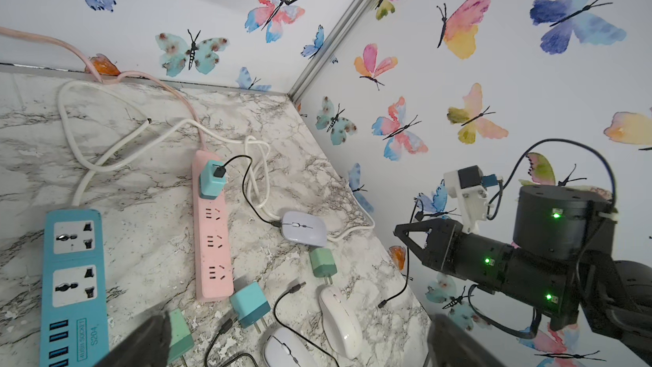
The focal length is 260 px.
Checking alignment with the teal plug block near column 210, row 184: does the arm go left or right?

left

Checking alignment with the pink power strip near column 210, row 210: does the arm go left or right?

left

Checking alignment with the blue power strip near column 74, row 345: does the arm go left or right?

left

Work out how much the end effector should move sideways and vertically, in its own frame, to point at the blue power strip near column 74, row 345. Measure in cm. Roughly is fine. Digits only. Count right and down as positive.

(-20, 15)

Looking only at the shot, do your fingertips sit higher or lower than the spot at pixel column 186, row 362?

higher

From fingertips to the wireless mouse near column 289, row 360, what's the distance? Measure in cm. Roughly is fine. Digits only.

33

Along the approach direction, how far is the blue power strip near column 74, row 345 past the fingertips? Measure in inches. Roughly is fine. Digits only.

4

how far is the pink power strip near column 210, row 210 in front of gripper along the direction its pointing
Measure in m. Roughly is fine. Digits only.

0.28

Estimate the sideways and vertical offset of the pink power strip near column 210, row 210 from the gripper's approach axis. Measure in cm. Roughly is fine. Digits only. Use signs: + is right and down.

(-13, 14)

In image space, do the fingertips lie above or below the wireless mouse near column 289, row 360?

above

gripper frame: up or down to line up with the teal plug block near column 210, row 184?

down

